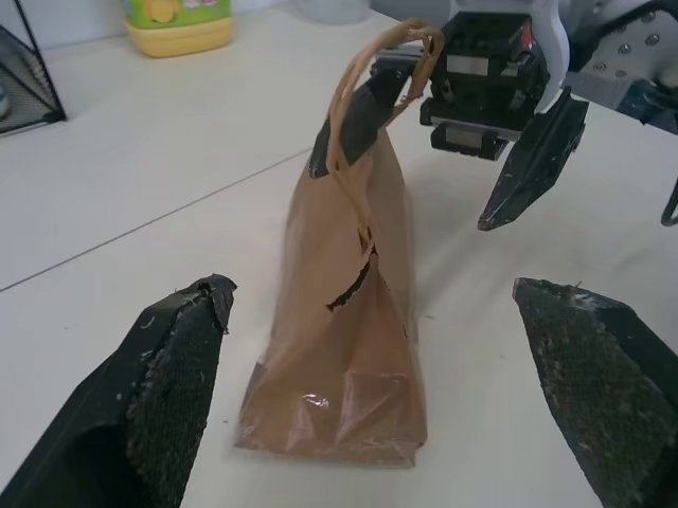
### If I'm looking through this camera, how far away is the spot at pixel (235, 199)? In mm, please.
379

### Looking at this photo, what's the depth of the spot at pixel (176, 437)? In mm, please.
70

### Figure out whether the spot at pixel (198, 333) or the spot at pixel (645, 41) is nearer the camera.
spot at pixel (198, 333)

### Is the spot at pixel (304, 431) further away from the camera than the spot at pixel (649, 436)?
Yep

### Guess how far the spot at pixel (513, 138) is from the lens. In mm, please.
195

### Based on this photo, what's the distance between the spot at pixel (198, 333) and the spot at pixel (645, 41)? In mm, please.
237

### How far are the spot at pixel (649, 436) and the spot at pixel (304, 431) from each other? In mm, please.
189

